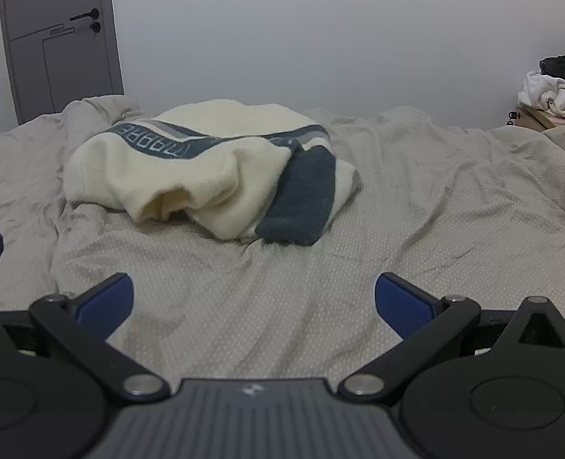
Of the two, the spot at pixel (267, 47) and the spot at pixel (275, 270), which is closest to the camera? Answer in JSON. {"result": "spot at pixel (275, 270)"}
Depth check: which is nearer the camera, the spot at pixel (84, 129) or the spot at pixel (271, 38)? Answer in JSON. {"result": "spot at pixel (84, 129)"}
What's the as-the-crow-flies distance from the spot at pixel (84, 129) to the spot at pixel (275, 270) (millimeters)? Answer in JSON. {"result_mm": 687}
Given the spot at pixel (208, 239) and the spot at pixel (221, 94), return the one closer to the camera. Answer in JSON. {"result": "spot at pixel (208, 239)"}
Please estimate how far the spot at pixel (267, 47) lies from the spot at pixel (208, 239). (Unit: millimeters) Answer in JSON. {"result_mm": 1119}
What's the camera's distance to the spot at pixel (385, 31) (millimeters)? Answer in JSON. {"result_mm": 1152}
